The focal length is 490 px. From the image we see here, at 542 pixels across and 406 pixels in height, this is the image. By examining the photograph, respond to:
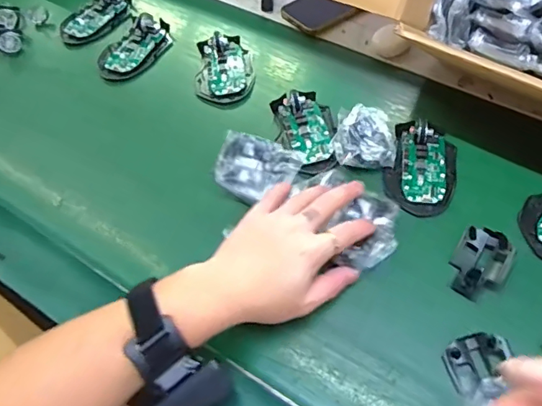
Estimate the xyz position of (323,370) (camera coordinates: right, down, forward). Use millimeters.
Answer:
(46, 140, 423)

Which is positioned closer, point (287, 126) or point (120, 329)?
point (120, 329)

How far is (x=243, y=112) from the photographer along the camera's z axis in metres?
0.60

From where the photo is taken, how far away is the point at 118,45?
0.67 m

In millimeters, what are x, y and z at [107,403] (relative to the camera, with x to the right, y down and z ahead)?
(-111, 138, 374)

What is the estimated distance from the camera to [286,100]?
1.870 feet

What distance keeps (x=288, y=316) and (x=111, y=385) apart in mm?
137

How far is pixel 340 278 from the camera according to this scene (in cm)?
43.6

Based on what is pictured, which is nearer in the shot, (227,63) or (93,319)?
(93,319)

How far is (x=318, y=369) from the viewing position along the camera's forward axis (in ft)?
1.39

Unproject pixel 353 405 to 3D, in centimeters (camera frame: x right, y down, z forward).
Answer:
(6.8, 16.2, 40.4)

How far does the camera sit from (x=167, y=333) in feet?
1.23

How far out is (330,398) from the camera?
41.0cm

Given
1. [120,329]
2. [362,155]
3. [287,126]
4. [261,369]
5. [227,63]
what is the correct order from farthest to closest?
[227,63] → [287,126] → [362,155] → [261,369] → [120,329]

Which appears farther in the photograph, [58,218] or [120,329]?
[58,218]

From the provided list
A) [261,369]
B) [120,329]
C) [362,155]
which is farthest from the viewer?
[362,155]

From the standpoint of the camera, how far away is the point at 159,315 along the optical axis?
1.237ft

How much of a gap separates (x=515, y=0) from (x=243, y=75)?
1.069 feet

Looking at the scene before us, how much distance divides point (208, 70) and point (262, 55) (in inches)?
2.86

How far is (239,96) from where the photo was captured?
606mm

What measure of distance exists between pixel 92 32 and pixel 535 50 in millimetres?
581

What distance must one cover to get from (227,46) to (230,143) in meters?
0.20

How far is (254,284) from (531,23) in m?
0.38
